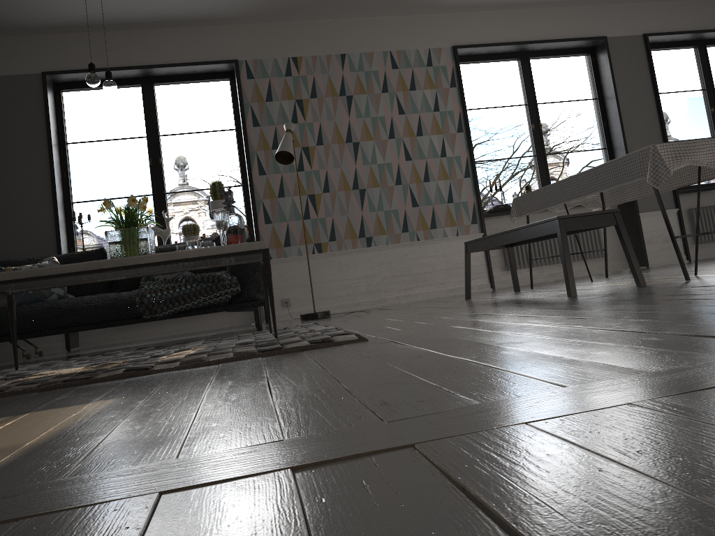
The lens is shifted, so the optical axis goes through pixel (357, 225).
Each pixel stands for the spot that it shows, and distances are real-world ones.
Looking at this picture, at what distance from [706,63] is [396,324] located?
6.29 metres

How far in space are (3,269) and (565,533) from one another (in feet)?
15.0

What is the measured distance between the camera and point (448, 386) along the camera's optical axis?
1.19m

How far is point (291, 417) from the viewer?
1.11m

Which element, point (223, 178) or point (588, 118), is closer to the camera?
point (223, 178)

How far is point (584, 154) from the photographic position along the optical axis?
41.2m

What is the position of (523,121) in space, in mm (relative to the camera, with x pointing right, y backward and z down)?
(10924, -40693, -6855)

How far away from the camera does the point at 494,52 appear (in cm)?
687

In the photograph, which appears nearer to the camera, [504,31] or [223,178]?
[504,31]

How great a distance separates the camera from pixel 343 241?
616cm

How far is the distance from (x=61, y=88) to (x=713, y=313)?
19.7 feet

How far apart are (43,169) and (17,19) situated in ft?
4.42

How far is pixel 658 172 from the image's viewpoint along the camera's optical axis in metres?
3.43

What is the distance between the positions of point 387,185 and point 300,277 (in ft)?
4.24

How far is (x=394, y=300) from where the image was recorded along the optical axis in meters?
6.16

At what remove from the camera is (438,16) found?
261 inches

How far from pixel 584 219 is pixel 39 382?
2.82 metres

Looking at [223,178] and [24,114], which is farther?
[223,178]

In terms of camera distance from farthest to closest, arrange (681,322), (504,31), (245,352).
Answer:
(504,31) > (245,352) > (681,322)

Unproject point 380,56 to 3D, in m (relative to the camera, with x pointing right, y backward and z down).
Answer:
(0.24, -6.47, -1.77)

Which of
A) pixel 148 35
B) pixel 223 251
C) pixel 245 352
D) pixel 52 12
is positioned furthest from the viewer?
pixel 148 35

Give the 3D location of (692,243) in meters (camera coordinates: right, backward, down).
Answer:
(3.88, -7.16, 0.21)

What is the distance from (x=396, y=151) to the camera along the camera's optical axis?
6371 millimetres
